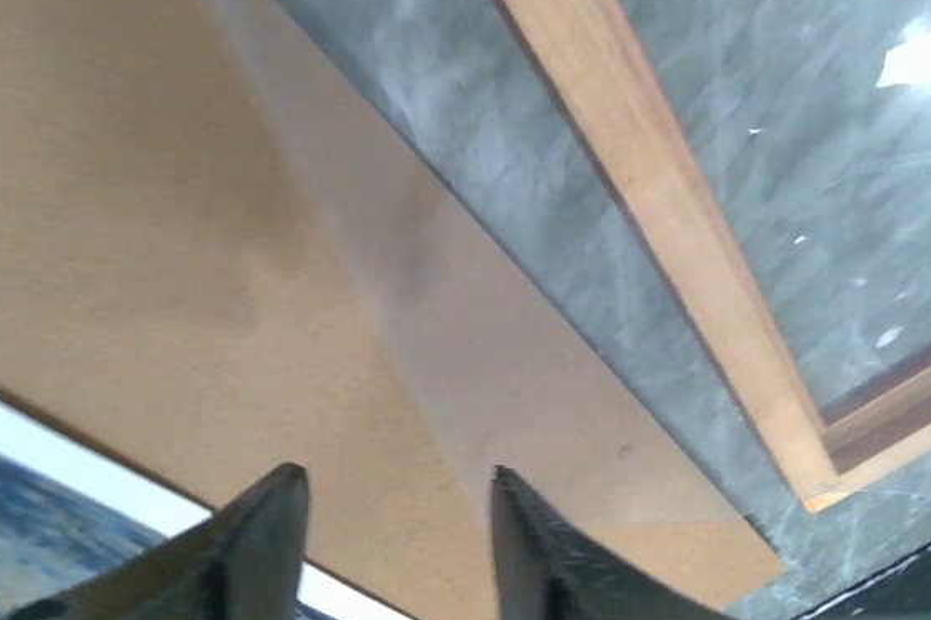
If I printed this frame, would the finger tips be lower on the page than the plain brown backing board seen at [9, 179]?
Yes.

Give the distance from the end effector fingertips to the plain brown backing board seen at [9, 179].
Close to 98 millimeters.

